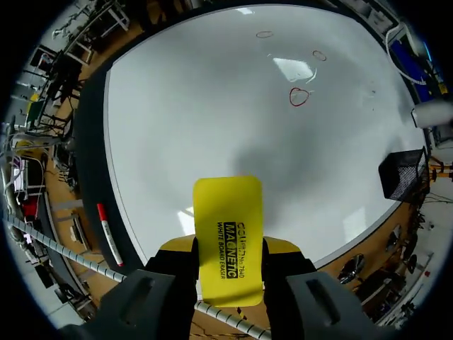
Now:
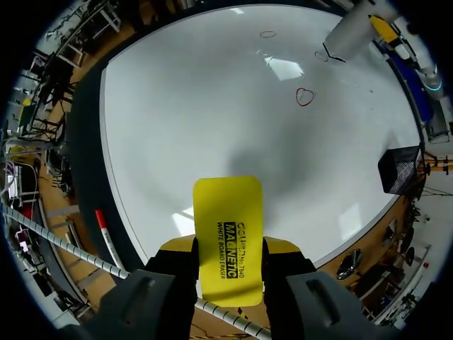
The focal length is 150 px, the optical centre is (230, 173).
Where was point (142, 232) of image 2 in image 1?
[141, 229]
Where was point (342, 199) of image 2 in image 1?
[346, 202]
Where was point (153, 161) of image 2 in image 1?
[152, 159]
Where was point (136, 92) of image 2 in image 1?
[138, 90]
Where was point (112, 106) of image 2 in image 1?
[115, 104]
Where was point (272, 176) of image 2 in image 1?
[272, 175]
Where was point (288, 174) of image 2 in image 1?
[289, 174]
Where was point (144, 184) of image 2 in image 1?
[144, 181]
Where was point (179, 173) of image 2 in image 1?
[177, 170]
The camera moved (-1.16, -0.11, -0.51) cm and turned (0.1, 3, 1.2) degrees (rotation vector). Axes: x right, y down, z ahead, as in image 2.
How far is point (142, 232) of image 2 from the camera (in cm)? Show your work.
Match in image 1: (141, 229)
Lens distortion: too large to triangulate
Depth ≈ 19.7 cm
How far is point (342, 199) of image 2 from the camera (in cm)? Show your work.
Match in image 1: (346, 202)
Lens distortion: too large to triangulate
Depth ≈ 18.5 cm
